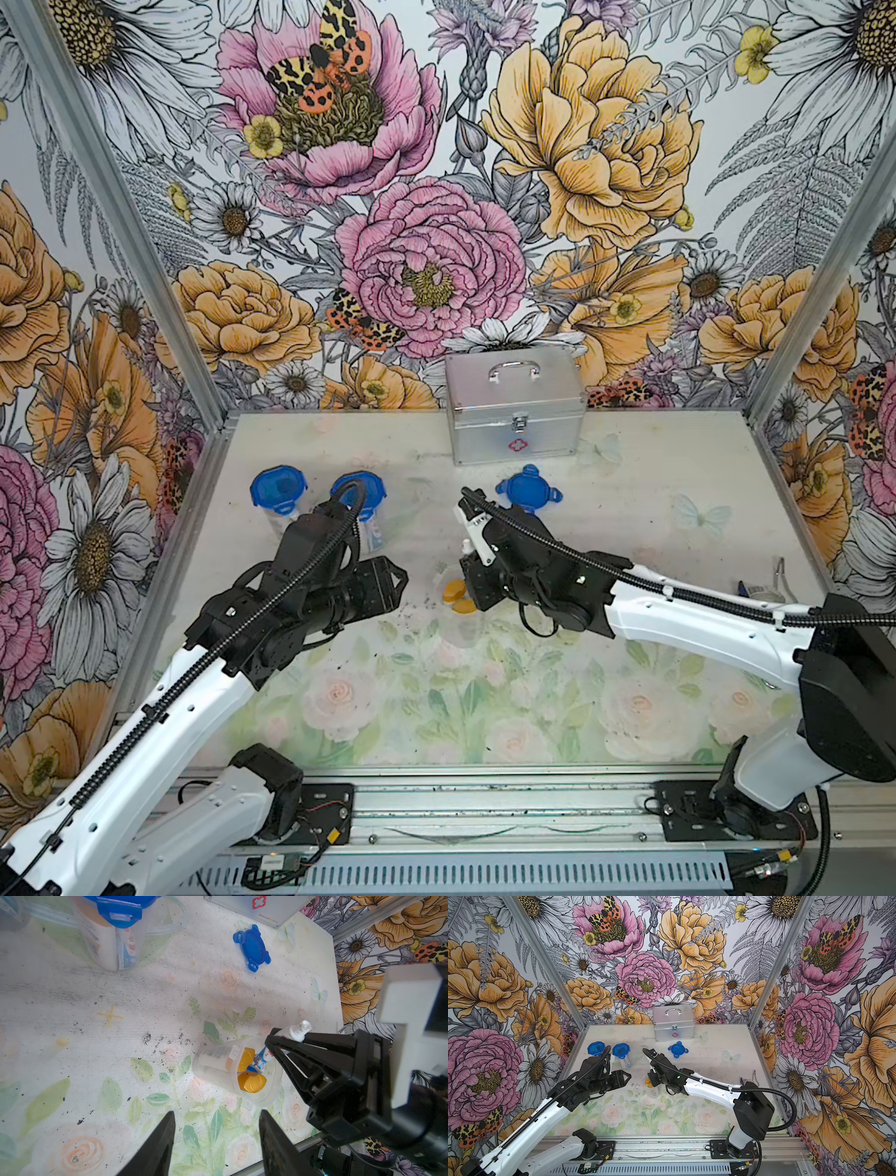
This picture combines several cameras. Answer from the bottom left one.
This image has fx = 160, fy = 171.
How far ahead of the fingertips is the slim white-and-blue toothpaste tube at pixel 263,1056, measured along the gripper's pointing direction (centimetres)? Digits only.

11.0

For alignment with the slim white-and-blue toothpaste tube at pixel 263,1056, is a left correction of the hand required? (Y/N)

N

